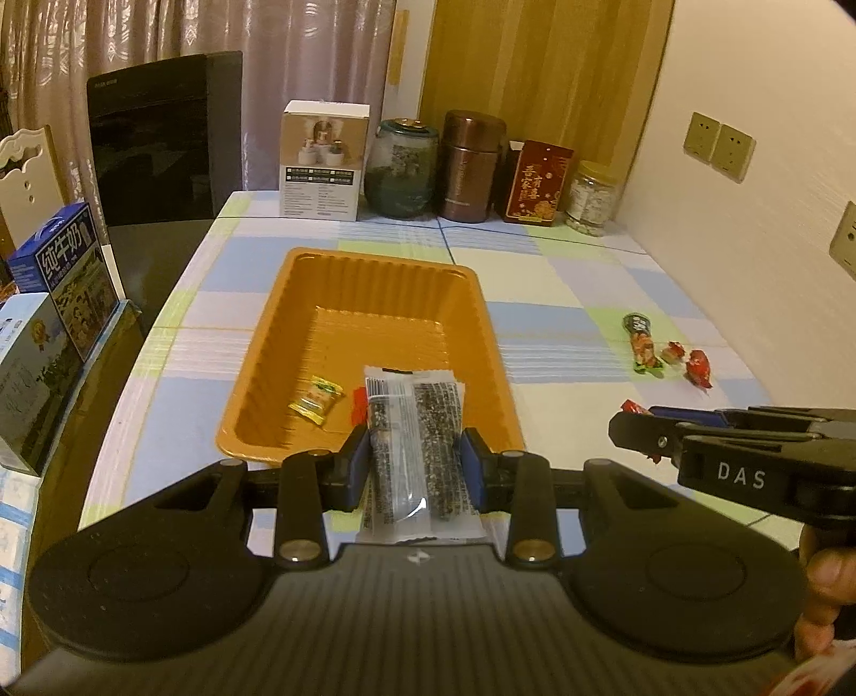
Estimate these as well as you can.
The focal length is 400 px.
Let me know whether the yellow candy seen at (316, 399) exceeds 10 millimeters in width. Yep.
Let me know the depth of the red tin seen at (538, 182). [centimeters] I'd estimate 67.5 centimeters.
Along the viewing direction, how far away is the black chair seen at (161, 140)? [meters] Depth: 0.629 meters.
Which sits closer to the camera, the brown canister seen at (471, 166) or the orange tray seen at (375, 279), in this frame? The orange tray, I think.
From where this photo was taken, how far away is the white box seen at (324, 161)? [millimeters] I'd estimate 564 millimeters.
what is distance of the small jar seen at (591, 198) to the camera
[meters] The camera is 0.704 meters from the small jar seen at (591, 198).
